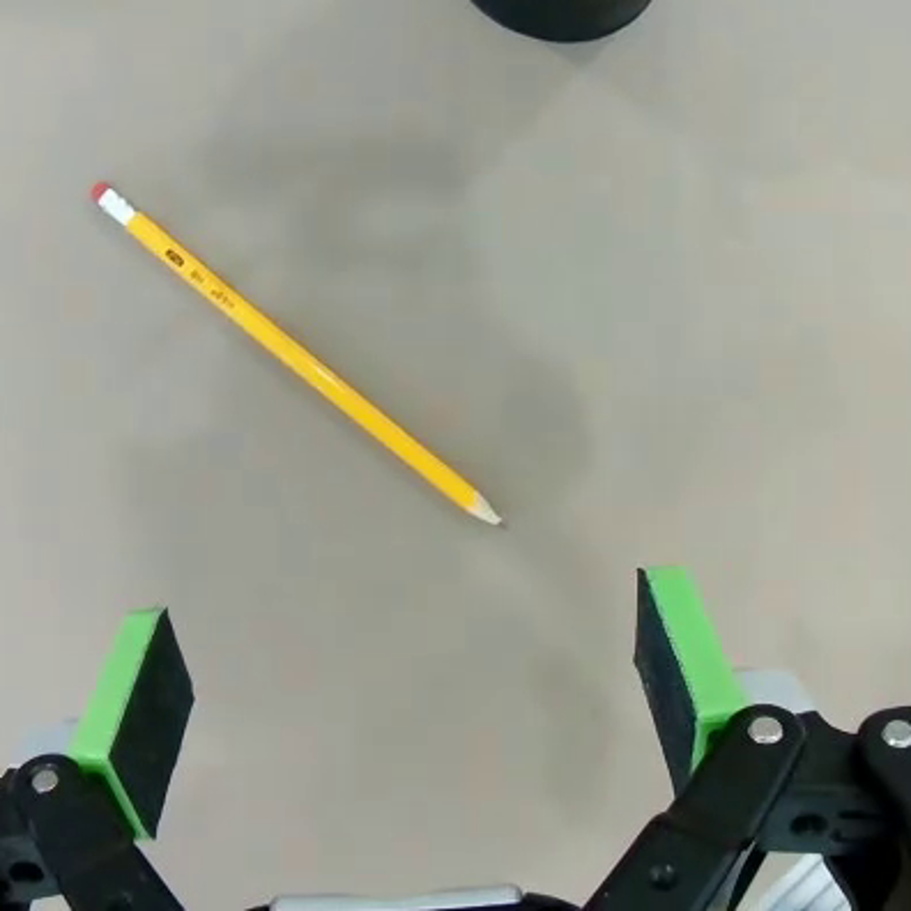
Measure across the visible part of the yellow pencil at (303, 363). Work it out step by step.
True span ≈ 18.5 cm
Opposite edges: (95, 190), (497, 524)
Span in pixels = √((497 − 95)² + (524 − 190)²) = 523 px
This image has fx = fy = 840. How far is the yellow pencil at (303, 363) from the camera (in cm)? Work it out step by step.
Distance = focal length × true span / span in pixels = 840 × 18.5 / 523 = 29.7 cm
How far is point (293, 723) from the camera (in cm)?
30.2
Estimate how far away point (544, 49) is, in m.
0.279
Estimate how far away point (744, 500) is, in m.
0.299
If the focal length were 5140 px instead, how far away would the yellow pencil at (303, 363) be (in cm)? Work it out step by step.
Distance = focal length × true span / span in pixels = 5140 × 18.5 / 523 = 181.8 cm
